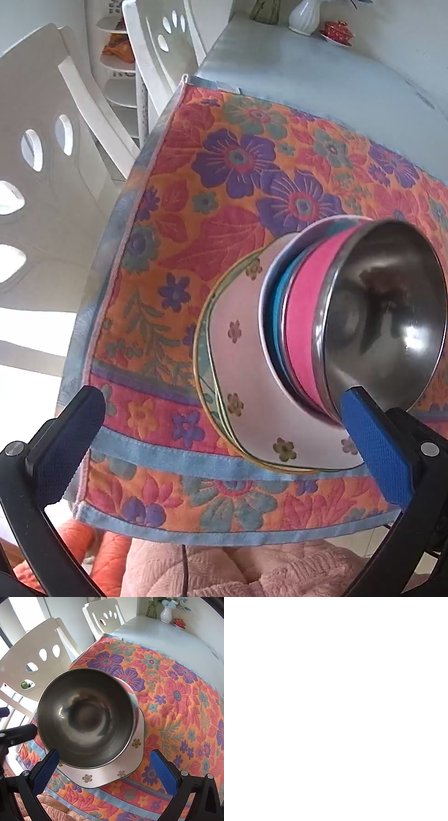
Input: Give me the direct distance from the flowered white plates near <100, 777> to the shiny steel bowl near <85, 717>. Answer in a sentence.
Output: The vector from the flowered white plates near <100, 777> to the shiny steel bowl near <85, 717> has a length of 106 mm.
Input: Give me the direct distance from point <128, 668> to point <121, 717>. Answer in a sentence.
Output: The vector from point <128, 668> to point <121, 717> has a length of 243 mm.
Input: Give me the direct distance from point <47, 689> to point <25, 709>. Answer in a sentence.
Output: The vector from point <47, 689> to point <25, 709> has a length of 309 mm.
